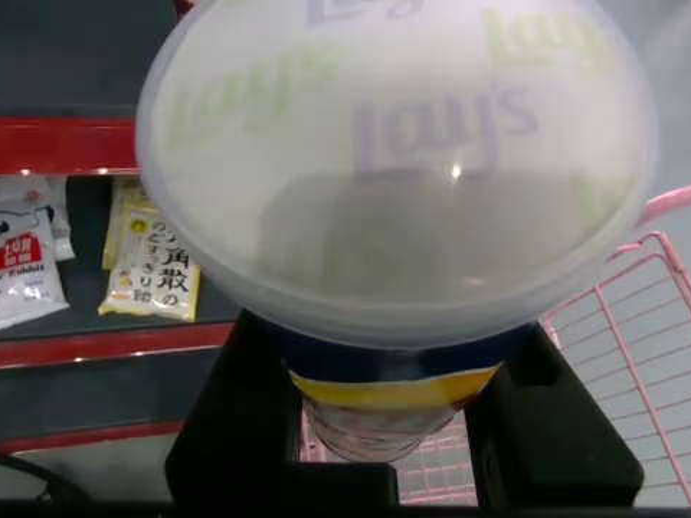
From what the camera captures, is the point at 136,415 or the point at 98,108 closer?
the point at 98,108

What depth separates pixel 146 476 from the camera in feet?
3.34

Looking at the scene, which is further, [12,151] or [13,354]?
[13,354]

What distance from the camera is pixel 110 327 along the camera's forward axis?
66.4cm

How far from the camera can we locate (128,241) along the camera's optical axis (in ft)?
2.30

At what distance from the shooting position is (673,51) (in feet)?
7.18

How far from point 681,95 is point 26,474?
262.5cm

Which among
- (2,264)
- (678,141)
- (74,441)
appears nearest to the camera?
(2,264)

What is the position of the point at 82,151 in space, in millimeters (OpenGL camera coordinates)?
(-188, 76, -337)

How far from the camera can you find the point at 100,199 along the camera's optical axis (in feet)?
2.48

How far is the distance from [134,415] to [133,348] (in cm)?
36.9

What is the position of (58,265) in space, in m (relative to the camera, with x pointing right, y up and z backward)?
(-0.422, -0.010, -0.692)

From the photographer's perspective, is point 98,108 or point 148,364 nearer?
point 98,108

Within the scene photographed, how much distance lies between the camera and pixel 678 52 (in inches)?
86.13

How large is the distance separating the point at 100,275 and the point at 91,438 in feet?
1.48

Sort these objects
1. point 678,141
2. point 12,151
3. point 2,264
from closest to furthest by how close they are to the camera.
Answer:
1. point 12,151
2. point 2,264
3. point 678,141

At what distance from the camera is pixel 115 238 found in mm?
711

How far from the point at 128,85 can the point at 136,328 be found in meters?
0.42

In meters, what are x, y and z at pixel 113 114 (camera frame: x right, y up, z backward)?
(-0.163, 0.101, -0.331)

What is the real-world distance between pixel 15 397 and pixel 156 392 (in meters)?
0.27

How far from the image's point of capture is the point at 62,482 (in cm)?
97.4

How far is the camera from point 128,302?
0.67 metres

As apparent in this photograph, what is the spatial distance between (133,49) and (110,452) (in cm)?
94.0
